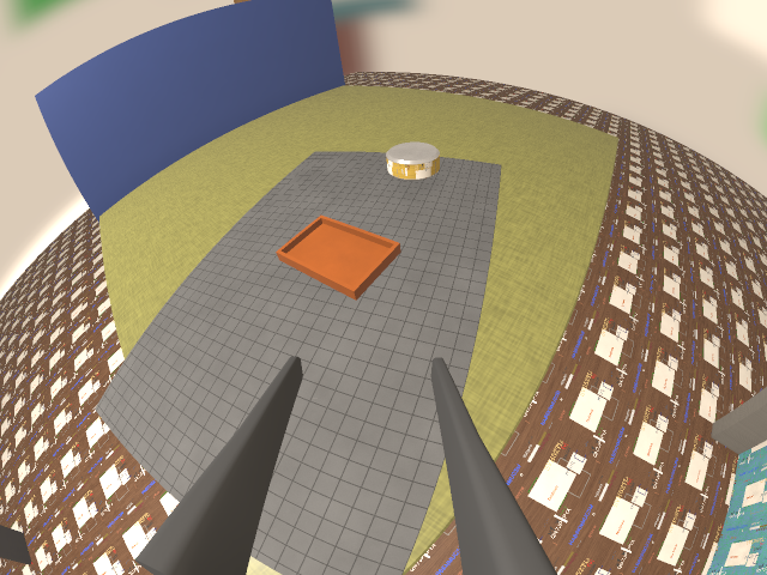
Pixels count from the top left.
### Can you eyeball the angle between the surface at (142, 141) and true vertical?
0 deg

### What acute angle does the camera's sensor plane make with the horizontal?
42 deg

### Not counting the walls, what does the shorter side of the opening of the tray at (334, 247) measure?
2.8in

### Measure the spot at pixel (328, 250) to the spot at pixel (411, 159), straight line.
7.7in

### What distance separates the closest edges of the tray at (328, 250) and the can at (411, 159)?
5.5in

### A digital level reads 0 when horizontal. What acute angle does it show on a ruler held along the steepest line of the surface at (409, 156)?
2 deg

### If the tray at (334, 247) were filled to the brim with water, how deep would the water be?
0.4in

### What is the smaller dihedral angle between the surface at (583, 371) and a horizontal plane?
0 deg

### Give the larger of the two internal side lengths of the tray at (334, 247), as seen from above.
4.5in

